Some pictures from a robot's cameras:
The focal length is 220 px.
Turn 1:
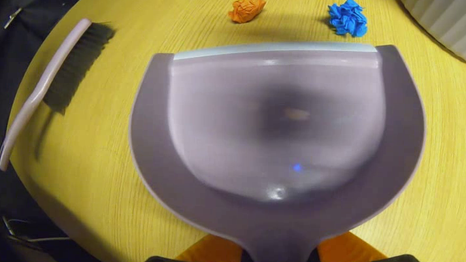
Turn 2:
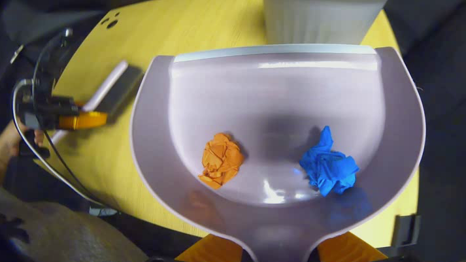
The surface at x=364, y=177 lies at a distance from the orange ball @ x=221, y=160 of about 107 mm.
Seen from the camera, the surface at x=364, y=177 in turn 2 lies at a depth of 124 mm.
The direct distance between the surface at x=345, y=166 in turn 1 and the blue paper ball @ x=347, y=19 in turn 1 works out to 154 mm.
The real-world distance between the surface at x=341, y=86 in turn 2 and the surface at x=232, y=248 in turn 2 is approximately 151 mm.
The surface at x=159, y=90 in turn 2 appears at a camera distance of 174 mm.
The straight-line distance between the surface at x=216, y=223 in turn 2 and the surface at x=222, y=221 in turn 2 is 6 mm.
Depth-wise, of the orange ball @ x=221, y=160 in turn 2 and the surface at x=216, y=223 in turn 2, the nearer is the surface at x=216, y=223 in turn 2.
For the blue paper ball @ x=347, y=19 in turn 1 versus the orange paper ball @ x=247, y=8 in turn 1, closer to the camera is the blue paper ball.
